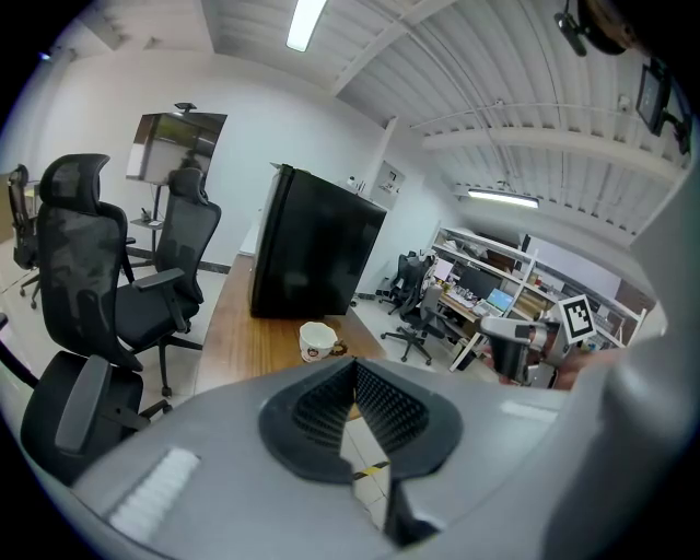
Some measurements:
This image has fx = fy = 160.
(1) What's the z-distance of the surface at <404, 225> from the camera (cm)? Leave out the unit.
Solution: 270.0
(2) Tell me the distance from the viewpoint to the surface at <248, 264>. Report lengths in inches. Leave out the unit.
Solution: 33.6
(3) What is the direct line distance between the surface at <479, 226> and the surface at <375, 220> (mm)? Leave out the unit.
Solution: 4673
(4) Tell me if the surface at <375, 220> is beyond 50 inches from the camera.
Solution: Nope.
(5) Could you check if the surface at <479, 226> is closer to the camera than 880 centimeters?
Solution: Yep.
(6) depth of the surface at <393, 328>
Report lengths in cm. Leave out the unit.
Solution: 228.7
